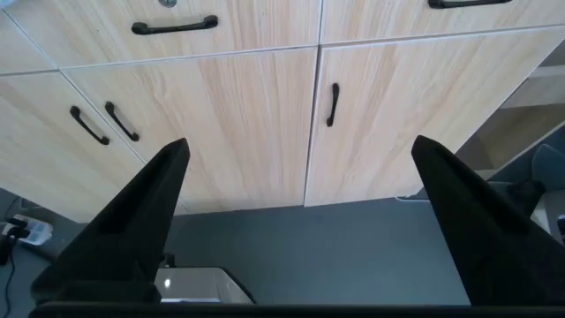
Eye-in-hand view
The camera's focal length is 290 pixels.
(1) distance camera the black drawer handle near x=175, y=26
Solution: It's 42.4cm away.
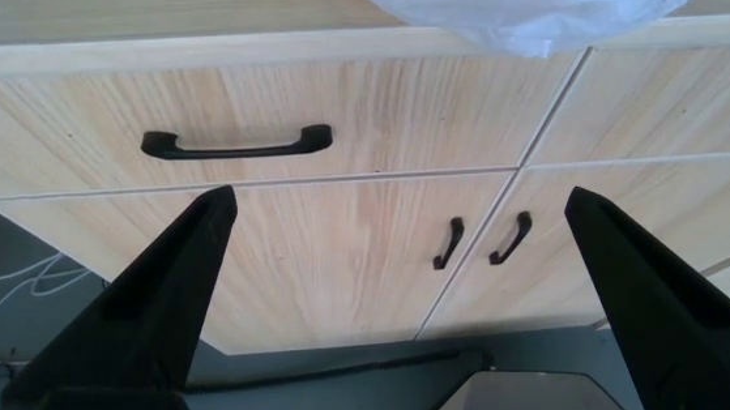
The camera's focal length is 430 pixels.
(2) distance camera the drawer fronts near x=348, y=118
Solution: It's 29.5cm away.
